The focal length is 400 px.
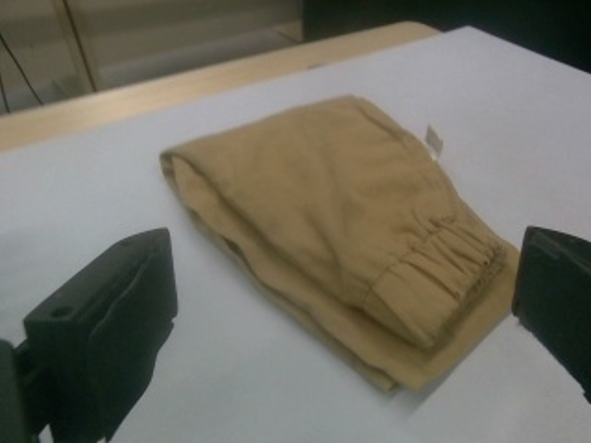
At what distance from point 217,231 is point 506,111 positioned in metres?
0.321

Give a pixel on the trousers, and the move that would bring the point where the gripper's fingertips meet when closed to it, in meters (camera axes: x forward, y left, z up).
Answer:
(337, 222), offset (0.118, -0.012, 0.007)

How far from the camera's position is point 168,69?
1.614m

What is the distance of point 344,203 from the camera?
0.815 feet

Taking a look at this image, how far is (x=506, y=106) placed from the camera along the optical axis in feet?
1.321

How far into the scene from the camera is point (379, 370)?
194 mm

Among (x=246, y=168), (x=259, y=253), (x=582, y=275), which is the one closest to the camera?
(x=582, y=275)

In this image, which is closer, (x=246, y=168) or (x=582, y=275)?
(x=582, y=275)

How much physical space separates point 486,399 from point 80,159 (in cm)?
31.4

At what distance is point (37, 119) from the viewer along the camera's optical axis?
1.262 feet

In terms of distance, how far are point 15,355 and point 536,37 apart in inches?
41.75

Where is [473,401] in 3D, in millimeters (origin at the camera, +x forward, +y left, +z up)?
(193, -87, -88)

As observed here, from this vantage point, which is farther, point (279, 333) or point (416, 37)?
point (416, 37)

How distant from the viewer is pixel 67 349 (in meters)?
0.061

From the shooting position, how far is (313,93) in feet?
1.311

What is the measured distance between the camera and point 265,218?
0.791ft

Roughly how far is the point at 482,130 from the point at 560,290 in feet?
1.088

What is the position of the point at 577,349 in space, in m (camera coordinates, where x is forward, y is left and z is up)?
(0.073, -0.053, -0.024)
